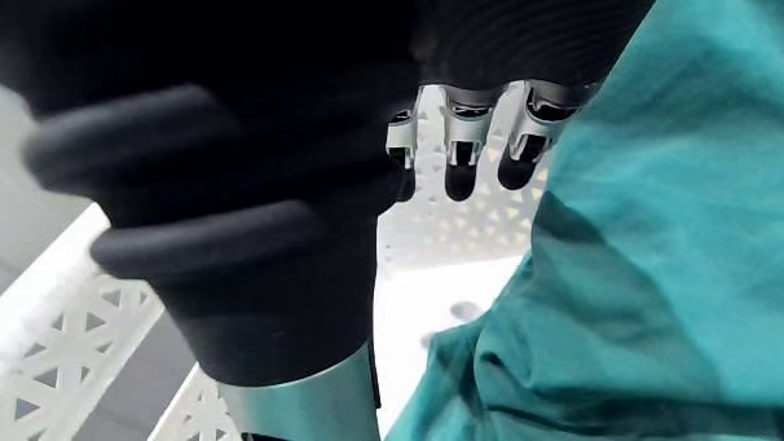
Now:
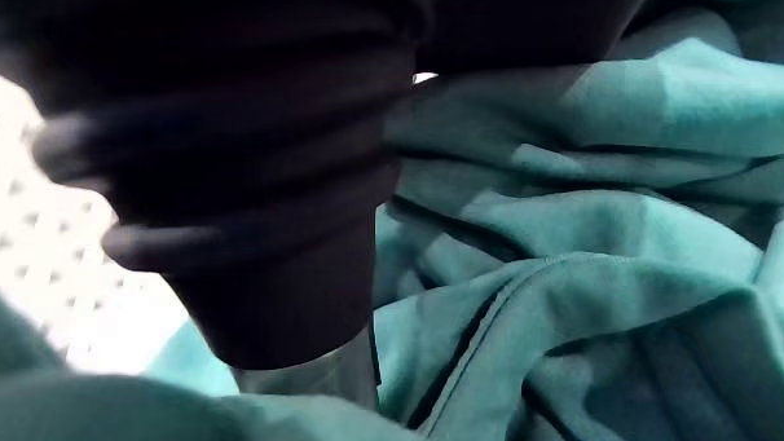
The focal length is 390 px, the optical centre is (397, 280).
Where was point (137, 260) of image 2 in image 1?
on the gripper
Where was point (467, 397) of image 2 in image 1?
out of view
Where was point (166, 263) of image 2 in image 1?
on the gripper
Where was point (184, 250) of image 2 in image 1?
on the gripper
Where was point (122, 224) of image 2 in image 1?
on the gripper
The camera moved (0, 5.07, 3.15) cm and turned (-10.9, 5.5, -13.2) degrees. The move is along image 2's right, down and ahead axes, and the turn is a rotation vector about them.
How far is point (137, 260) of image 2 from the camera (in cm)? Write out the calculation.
In image 1: it moves with the camera, so can't triangulate
Depth by eye ~ 6.2 cm
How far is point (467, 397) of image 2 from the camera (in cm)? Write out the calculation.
In image 1: out of view, so can't triangulate
Depth by eye ~ 9.0 cm
